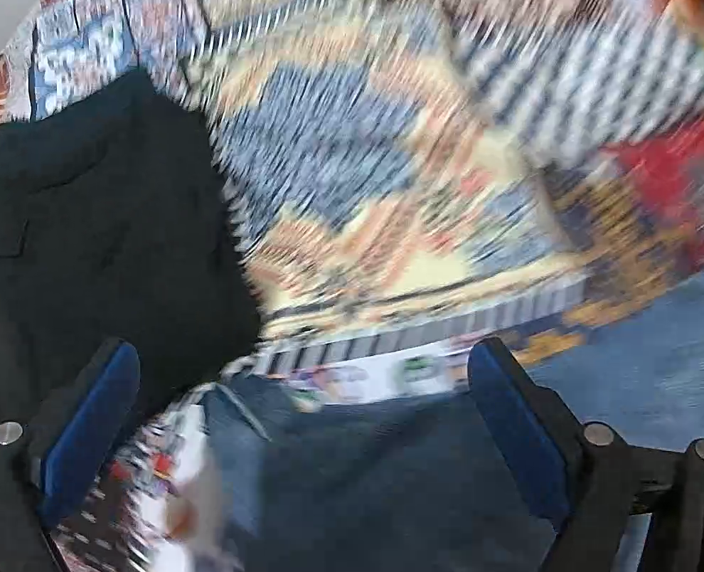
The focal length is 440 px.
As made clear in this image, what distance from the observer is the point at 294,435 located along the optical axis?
6.28 inches

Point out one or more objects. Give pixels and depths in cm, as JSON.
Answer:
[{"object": "dark garment", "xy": [117, 220], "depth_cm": 22.2}]

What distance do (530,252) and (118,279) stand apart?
0.669 ft

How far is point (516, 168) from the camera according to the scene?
202 millimetres

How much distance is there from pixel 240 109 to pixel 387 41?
0.333ft

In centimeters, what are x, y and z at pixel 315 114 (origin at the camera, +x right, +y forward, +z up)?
(-1.8, 21.8, 9.0)

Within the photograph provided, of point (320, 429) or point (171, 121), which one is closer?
point (320, 429)

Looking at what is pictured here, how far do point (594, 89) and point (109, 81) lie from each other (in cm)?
40.6

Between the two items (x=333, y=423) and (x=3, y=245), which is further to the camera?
(x=3, y=245)

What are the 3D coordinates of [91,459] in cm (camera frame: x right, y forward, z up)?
(-5.1, 7.3, -3.8)

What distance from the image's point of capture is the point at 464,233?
0.199 m

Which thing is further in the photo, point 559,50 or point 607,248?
point 559,50

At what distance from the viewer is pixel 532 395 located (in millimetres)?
88

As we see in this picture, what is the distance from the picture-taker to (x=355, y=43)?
23.9cm

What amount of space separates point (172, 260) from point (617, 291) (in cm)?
21.7

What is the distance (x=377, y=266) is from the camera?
188 mm

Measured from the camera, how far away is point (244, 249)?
0.622 ft

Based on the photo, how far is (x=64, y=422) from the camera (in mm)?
69
